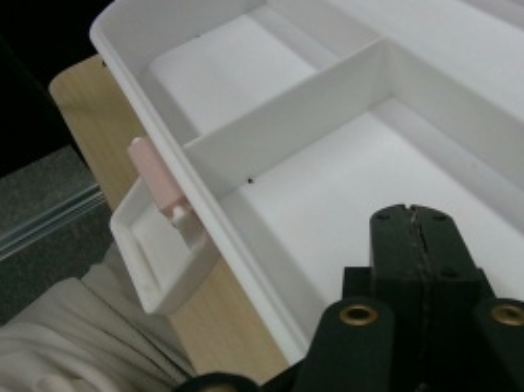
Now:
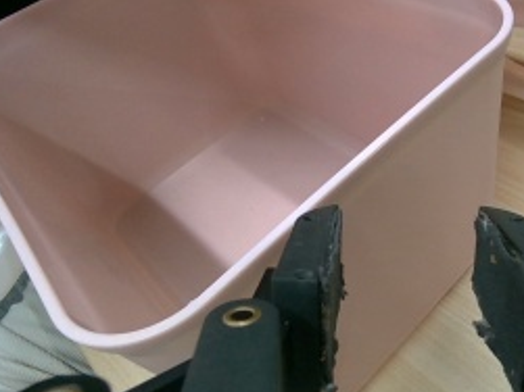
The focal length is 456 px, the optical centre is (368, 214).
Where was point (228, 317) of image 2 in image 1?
on the gripper
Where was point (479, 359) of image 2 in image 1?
out of view
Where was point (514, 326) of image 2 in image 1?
on the gripper
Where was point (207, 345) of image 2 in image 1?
on the gripper
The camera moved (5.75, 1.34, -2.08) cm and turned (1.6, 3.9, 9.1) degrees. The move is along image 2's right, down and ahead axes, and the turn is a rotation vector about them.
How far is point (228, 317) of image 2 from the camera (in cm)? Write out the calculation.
Match in image 1: it moves with the camera, so can't triangulate
Depth ≈ 6.7 cm
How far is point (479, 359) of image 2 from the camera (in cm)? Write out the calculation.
Match in image 1: out of view, so can't triangulate
Depth ≈ 20.4 cm
